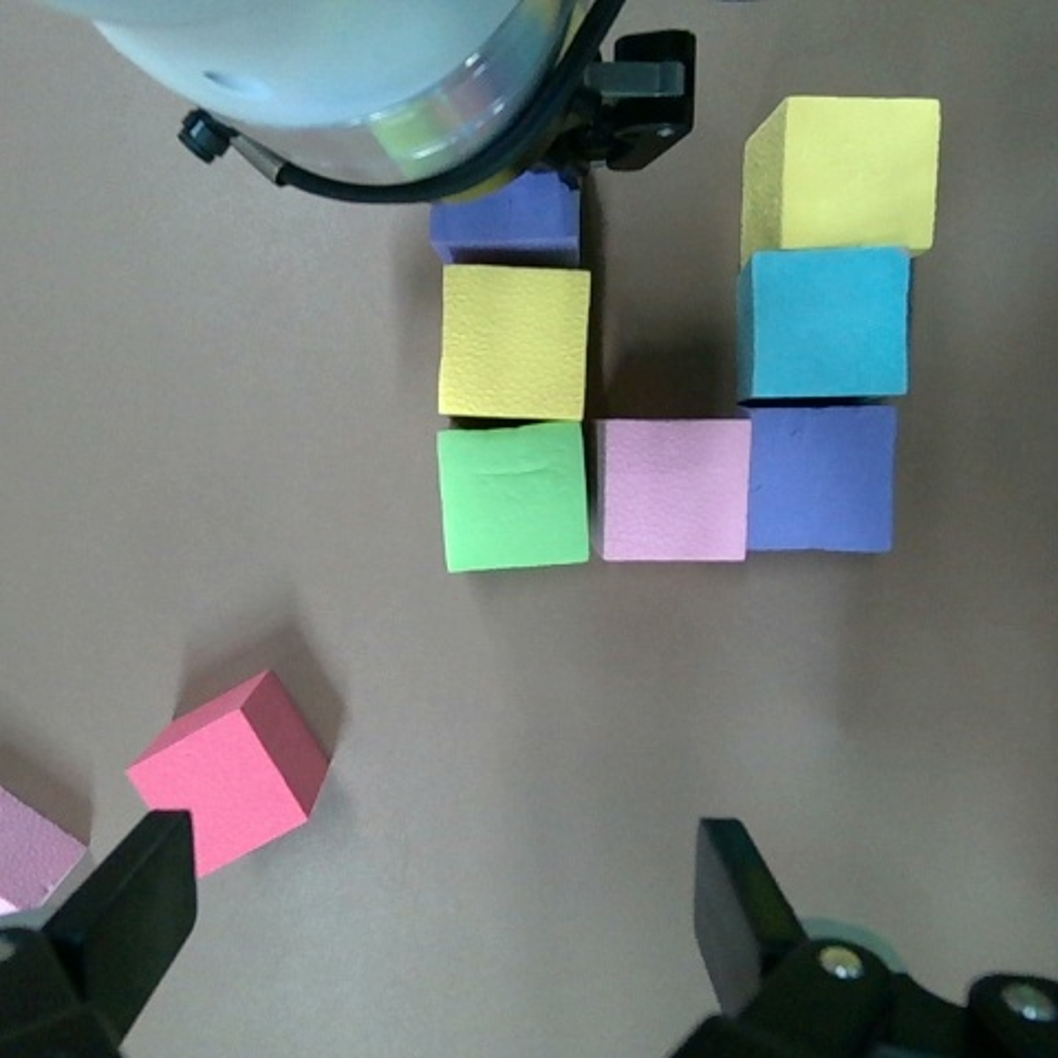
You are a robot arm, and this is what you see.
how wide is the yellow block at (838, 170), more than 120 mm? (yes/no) no
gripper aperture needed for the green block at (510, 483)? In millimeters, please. around 59 mm
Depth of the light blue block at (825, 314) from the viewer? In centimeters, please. around 35 cm
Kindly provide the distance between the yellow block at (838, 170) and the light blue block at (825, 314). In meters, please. around 0.06 m
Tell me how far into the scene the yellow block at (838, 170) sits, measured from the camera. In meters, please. around 0.34 m
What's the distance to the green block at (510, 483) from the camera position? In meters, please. around 0.36 m
